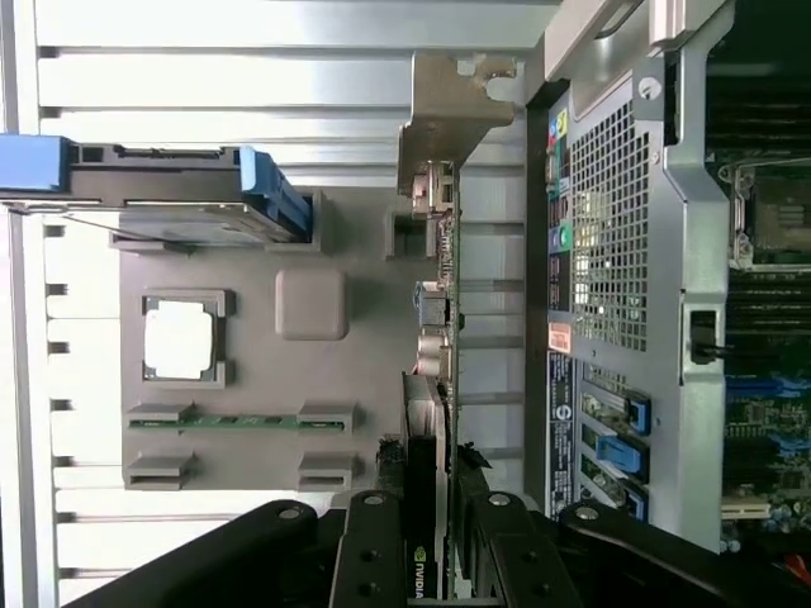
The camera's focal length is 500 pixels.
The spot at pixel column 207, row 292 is 16 mm above the work surface.
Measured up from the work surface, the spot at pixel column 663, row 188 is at 142 mm.
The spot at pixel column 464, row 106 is 224 mm above the work surface.
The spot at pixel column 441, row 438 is 208 mm above the work surface.
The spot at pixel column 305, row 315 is 141 mm above the work surface.
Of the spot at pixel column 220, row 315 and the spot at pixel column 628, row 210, the spot at pixel column 220, row 315 is lower.
